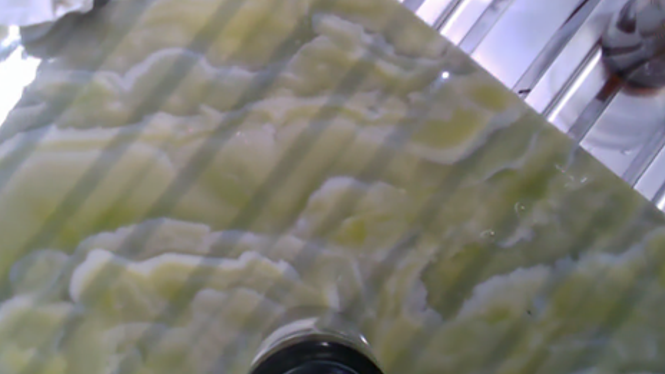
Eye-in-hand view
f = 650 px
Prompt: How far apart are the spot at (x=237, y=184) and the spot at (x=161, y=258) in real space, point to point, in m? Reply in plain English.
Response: My estimate is 0.058m.

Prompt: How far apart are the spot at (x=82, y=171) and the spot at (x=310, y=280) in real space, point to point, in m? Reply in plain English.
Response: My estimate is 0.139m.

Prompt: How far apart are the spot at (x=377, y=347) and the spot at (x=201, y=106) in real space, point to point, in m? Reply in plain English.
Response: My estimate is 0.166m.

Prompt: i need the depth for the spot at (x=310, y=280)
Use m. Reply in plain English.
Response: Roughly 0.358m.

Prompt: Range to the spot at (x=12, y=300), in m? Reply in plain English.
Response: Around 0.351m.

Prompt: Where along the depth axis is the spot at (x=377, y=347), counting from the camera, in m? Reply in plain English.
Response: The camera is 0.357m from the spot at (x=377, y=347).

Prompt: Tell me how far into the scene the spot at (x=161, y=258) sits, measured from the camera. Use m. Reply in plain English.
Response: Roughly 0.356m.

